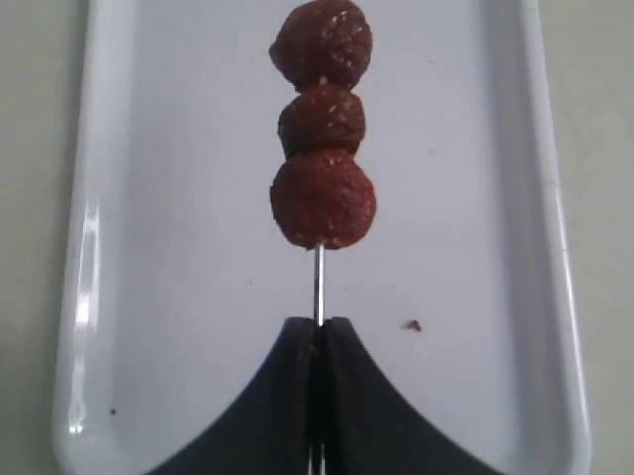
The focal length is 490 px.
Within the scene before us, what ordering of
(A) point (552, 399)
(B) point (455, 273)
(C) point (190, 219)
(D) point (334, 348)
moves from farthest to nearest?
(C) point (190, 219) → (B) point (455, 273) → (A) point (552, 399) → (D) point (334, 348)

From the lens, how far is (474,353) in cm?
18.0

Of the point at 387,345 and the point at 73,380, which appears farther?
the point at 73,380

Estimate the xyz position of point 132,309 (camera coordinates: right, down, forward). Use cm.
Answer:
(-7.9, 3.9, 21.2)

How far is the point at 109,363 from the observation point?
0.21m

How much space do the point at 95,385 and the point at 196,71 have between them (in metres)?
0.15

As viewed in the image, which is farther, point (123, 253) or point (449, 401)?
point (123, 253)

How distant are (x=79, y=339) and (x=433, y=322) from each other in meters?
0.15

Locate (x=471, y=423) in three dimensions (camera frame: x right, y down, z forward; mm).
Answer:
(55, 73, 175)

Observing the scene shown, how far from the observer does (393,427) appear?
0.239 feet

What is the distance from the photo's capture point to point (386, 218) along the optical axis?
0.20 meters

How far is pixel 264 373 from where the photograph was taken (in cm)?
8.9

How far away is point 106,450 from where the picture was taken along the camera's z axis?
0.20 metres

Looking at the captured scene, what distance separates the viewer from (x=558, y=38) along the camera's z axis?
7.98 inches

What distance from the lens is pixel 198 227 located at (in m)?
0.21

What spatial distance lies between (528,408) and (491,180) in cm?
8.5

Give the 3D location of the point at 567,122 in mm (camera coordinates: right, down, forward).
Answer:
(99, -38, 194)

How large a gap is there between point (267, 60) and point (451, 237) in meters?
0.12

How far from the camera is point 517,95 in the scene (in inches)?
7.90

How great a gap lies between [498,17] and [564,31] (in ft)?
0.09

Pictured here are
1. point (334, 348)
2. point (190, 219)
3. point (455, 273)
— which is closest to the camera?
point (334, 348)

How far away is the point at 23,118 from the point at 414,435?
254 mm
